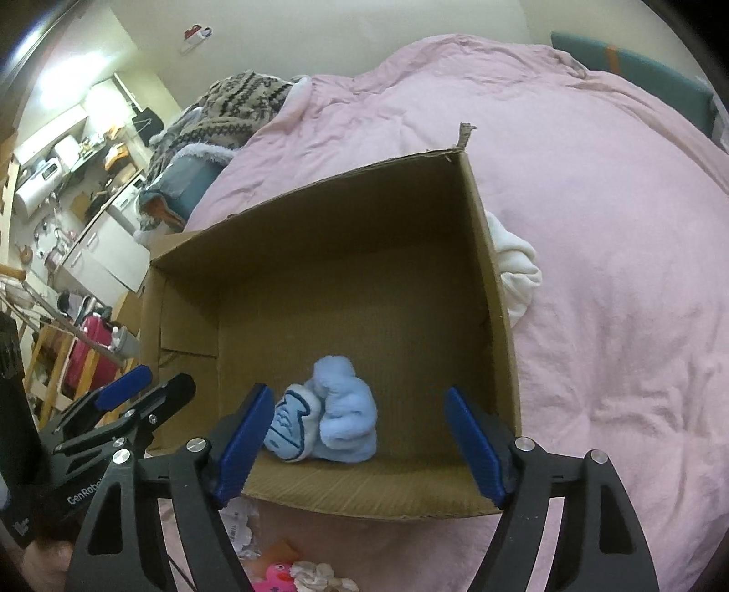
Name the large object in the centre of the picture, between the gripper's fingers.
an open cardboard box
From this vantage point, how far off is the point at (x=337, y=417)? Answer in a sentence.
Its depth is about 7.0 in.
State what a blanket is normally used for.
keeping warm, especially in bed
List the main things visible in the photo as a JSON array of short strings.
["open cardboard box", "rolled light blue fabric item", "white and blue patterned fabric item", "pink bedding", "white cloth", "patterned blanket", "black gripper with blue pads", "bright pink object"]
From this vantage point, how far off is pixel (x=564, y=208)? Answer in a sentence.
It's about 9.9 in away.
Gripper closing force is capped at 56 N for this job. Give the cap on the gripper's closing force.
56 N
